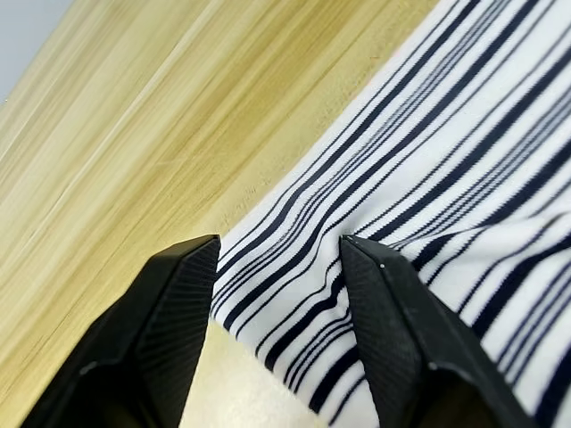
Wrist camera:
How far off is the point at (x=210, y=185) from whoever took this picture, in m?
0.151 m

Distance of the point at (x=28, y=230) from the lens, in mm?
234 mm

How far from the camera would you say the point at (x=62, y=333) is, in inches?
6.8 in

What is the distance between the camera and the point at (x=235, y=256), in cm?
12.4 cm

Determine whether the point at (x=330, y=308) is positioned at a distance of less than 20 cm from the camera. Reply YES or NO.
YES

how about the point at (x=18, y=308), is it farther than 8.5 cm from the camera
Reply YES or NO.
YES

